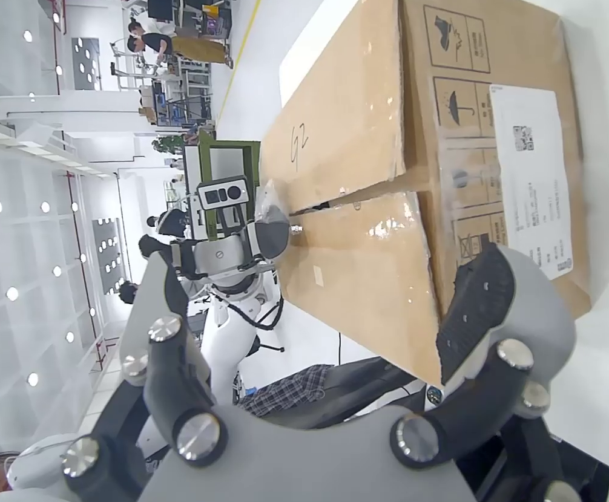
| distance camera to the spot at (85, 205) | 22.5 ft |
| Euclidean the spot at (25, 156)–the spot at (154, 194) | 8.5 ft |
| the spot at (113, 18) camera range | 17.9 ft |
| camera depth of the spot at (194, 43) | 12.3 ft |
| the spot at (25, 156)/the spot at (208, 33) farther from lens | the spot at (25, 156) |
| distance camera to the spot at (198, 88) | 18.9 ft |
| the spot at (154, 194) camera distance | 22.2 ft |
